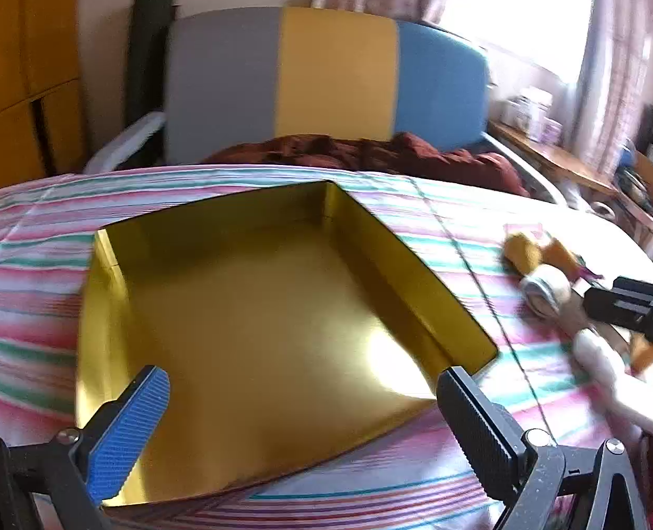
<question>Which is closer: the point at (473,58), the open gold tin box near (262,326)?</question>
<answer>open gold tin box near (262,326)</answer>
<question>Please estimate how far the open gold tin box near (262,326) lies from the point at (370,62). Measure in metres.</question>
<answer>0.953</answer>
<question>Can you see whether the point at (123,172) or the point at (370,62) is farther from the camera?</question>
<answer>point at (370,62)</answer>
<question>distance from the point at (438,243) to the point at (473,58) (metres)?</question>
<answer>0.975</answer>
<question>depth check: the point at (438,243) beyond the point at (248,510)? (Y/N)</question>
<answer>Y.</answer>
